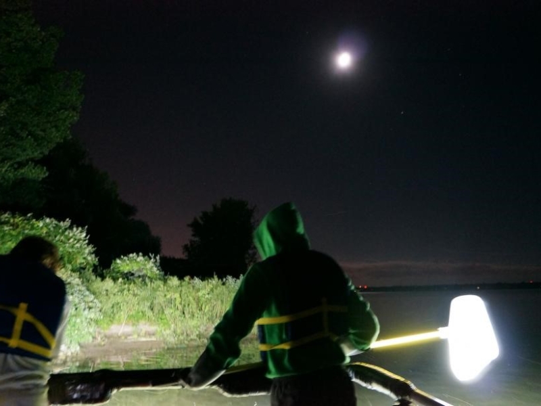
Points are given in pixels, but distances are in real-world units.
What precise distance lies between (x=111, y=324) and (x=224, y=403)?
625cm

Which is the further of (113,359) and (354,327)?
(113,359)

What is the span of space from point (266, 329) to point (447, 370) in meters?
17.7

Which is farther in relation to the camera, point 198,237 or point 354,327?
point 198,237

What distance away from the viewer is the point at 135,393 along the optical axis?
9.70 meters

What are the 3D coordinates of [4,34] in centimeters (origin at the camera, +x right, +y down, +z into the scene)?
(-579, -366, 1086)

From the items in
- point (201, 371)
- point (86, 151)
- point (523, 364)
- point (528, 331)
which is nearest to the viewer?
point (201, 371)

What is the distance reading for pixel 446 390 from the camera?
13.6 meters

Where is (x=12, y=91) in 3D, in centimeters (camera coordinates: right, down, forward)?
(-579, -249, 1120)

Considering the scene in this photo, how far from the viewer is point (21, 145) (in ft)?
38.0

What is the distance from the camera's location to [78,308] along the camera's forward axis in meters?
12.2

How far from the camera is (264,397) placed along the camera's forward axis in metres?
9.64

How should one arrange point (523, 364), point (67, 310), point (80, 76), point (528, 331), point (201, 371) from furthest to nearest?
point (528, 331)
point (523, 364)
point (80, 76)
point (67, 310)
point (201, 371)

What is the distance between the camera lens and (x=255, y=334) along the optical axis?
1956 centimetres

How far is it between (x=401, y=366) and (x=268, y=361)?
17901 mm

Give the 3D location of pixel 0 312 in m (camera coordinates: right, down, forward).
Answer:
(-1.18, 0.48, 2.19)

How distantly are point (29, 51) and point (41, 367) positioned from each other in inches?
433

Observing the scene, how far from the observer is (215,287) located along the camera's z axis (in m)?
17.3

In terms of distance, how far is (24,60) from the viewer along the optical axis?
445 inches

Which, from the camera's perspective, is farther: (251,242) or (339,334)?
(251,242)

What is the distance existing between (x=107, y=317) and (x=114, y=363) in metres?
1.87

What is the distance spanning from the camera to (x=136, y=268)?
17231 millimetres

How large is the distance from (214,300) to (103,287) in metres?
4.15
